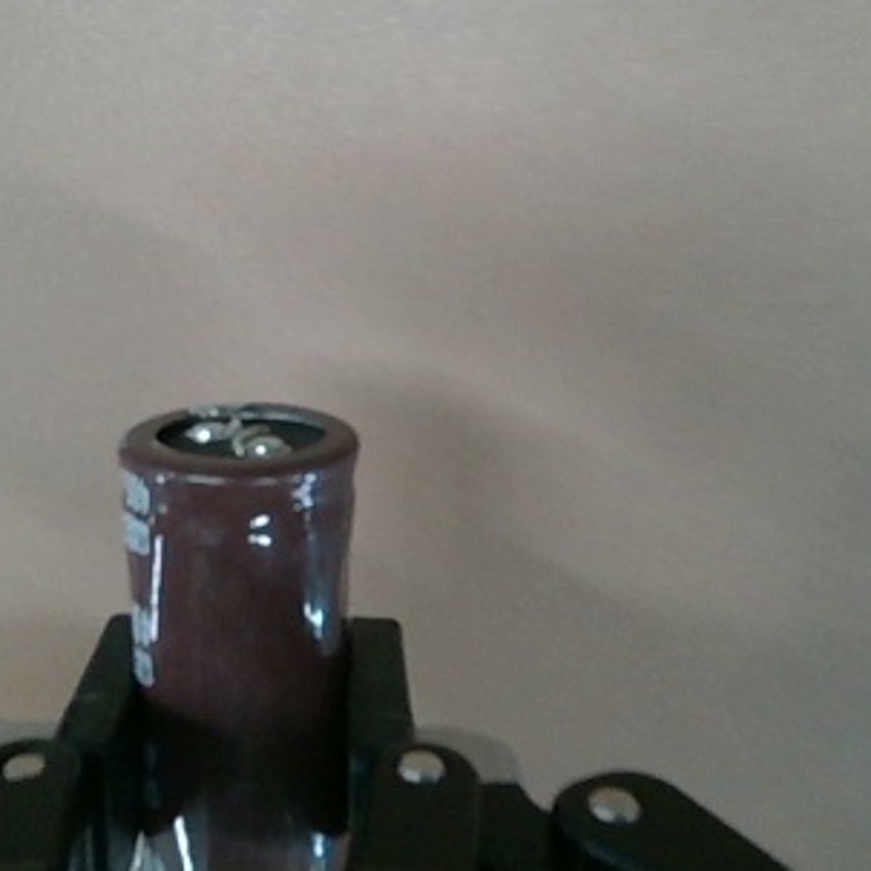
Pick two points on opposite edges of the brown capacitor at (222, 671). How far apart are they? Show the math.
Actual size ≈ 2.5 cm
Edge pixels: (136, 671), (343, 671)
Size in the image = 343 - 136 = 207 px
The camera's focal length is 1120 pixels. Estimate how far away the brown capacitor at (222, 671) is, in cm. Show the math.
Depth = focal length * actual size / size in the image = 1120 * 2.5 / 207 = 13.5 cm
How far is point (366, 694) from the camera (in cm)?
13.7
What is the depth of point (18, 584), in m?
0.233
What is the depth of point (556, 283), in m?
0.203
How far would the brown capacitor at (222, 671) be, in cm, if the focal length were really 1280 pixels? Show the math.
Depth = focal length * actual size / size in the image = 1280 * 2.5 / 207 = 15.5 cm
